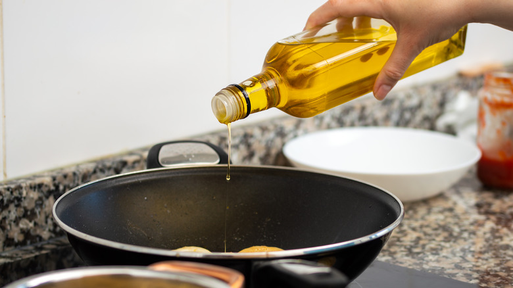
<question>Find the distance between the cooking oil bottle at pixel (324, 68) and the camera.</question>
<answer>It's roughly 70.1 cm from the lens.</answer>
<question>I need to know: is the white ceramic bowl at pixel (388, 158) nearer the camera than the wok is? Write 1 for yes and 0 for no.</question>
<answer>0</answer>
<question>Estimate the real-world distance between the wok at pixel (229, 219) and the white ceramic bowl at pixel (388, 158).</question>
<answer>Estimated: 34.8 cm.</answer>
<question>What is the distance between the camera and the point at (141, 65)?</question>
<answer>It's roughly 81.2 cm from the lens.</answer>
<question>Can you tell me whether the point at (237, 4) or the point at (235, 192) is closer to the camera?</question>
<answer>Going with the point at (235, 192).</answer>
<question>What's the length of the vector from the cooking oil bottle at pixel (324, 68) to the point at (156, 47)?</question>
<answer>About 19.9 cm, straight-line.</answer>
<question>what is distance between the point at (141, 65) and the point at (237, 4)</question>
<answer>About 15.1 cm.</answer>
